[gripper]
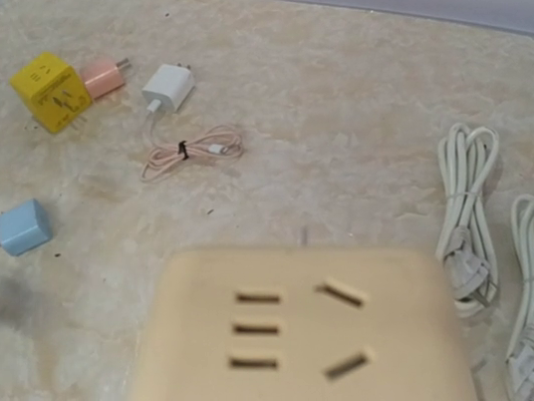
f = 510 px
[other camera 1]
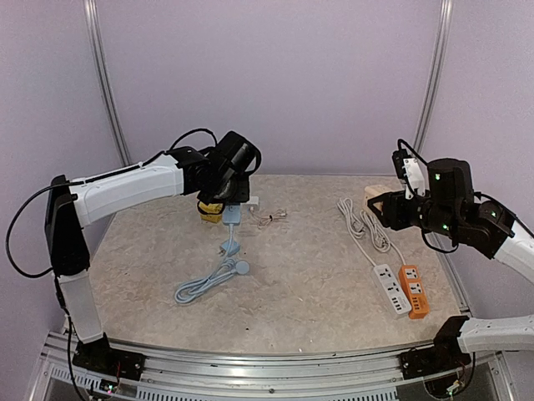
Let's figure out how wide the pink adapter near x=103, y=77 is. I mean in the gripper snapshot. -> Just about 4.0 cm.
